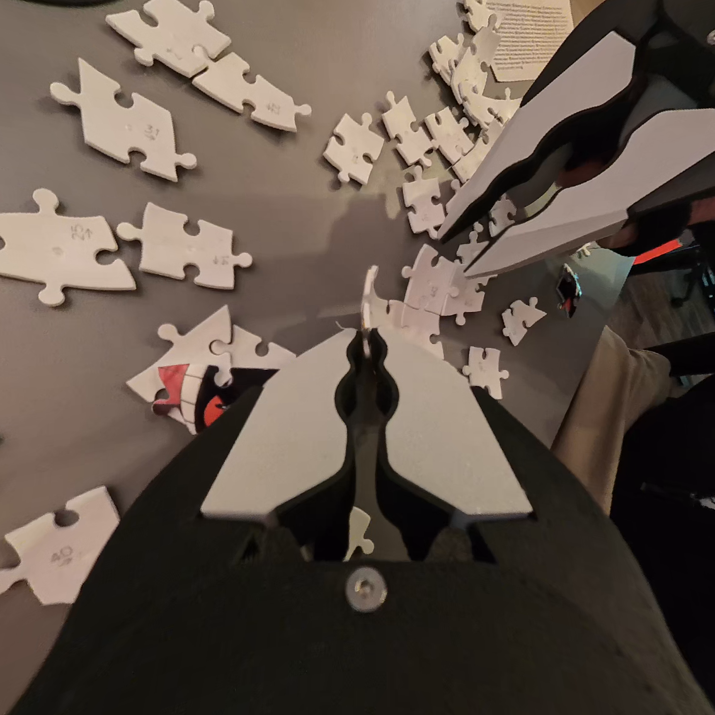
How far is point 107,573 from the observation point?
0.056 m

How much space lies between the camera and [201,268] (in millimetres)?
126

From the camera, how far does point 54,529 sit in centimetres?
10.0

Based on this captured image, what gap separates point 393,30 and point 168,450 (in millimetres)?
245

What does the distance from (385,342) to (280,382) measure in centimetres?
3.8

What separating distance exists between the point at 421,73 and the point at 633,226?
149mm

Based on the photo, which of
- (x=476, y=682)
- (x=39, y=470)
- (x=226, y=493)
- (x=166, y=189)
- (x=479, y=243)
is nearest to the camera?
(x=476, y=682)

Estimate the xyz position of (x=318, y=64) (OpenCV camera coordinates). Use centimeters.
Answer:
(-1.8, -14.2, 16.2)

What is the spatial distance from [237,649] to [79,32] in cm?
18.2

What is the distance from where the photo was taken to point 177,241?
12.3 cm

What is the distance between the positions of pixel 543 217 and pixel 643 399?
26.8 cm

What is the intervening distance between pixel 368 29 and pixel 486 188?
0.117m

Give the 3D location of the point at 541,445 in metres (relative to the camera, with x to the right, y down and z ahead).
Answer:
(0.043, 0.020, 0.075)

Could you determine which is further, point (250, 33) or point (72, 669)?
point (250, 33)

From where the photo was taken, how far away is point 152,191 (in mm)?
123

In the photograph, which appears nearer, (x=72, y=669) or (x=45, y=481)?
(x=72, y=669)

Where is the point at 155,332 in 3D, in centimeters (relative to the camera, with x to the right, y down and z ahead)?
(-7.0, -0.9, 11.9)

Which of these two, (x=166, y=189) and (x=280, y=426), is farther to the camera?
(x=166, y=189)

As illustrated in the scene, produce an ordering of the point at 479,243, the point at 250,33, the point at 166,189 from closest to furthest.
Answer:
1. the point at 166,189
2. the point at 250,33
3. the point at 479,243

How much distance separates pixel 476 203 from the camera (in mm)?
152

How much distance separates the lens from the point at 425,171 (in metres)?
0.192

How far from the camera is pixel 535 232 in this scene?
140 millimetres

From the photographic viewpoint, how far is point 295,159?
0.152 metres
